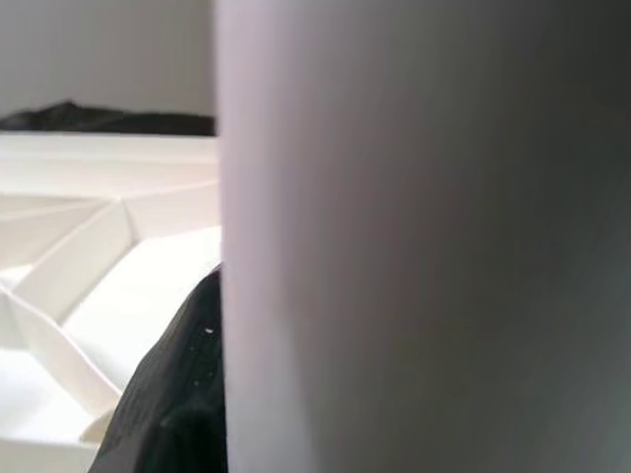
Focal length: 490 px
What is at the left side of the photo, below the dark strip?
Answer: It is a pale structure with raised walls that divide it into angular compartments.
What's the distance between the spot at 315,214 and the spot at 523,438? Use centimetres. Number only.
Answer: 3.9
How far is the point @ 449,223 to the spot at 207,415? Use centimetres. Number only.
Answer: 4.0
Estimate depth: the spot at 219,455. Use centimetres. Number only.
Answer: 6.7
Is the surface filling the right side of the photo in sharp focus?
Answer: No, it's blurry
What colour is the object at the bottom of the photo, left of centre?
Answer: Black
